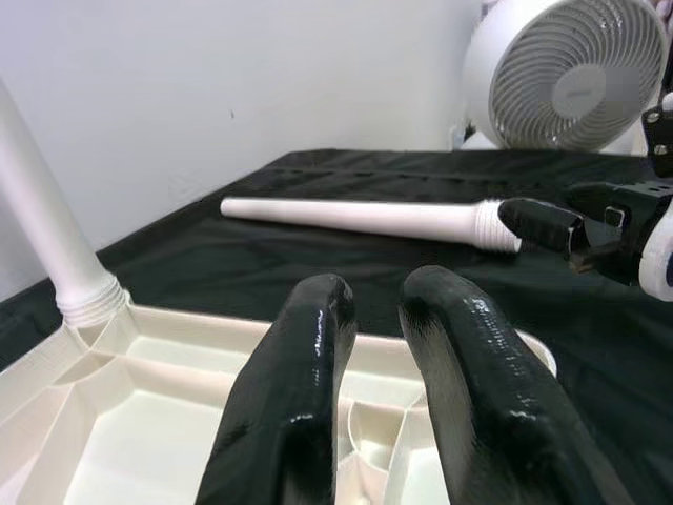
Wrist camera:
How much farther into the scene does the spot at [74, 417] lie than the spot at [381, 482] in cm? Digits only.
6.4
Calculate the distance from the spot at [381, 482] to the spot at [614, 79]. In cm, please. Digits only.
67.2
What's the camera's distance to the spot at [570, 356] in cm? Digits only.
29.3
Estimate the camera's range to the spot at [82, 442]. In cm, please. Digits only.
27.1
